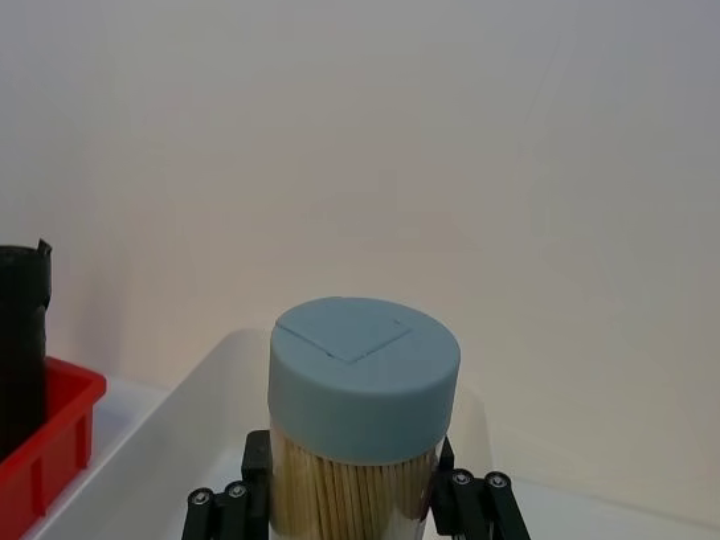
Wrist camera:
Please report the distance between the lens and point (7,535).
Answer:
30.3 cm
What is the direct line distance between point (7,535) and point (54,334)?
Answer:
22.3 cm
what is distance of point (203,205) to the camera
Answer:
42.1 cm
Please compare point (584,274) and point (54,334) and say which is nearer to the camera.
Answer:
point (584,274)
Need the farther of point (409,441) and point (454,19) from the camera.
Answer:
point (454,19)
Compute the depth of point (688,167) in camera coordinates.
Answer:
36.5 cm
